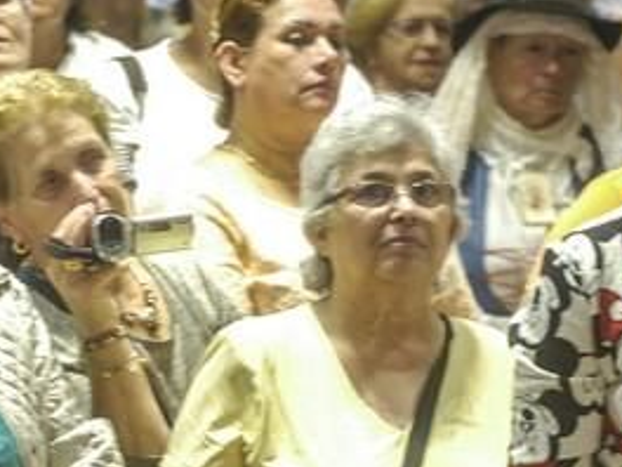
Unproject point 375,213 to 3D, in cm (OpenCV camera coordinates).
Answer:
(11, -3, 1148)

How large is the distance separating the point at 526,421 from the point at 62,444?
2.94ft

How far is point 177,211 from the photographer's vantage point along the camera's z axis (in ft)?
41.8

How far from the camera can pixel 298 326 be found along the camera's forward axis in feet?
37.7

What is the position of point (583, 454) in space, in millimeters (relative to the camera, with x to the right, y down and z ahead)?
(418, 339, 10825)

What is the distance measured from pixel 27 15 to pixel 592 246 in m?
3.76

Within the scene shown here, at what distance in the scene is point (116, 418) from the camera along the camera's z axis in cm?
1183

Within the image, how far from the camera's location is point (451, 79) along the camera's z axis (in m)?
15.3

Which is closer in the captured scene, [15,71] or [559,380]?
[559,380]

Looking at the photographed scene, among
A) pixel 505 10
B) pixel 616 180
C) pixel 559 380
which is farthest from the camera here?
pixel 505 10

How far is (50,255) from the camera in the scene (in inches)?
466

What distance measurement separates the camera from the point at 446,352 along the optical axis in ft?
37.8

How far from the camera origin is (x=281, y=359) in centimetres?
1138

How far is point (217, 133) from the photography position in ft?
47.0

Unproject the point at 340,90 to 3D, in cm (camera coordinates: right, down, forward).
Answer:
(6, -28, 1382)

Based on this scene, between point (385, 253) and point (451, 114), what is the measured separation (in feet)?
12.4

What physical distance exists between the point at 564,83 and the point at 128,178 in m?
2.51

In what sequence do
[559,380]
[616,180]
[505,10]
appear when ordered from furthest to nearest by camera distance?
1. [505,10]
2. [616,180]
3. [559,380]

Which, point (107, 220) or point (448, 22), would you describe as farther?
point (448, 22)

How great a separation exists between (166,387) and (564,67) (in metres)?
3.36

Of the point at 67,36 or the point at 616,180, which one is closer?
the point at 616,180

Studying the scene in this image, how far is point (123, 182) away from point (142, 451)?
0.68 meters

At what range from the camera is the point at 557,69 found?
15.3m
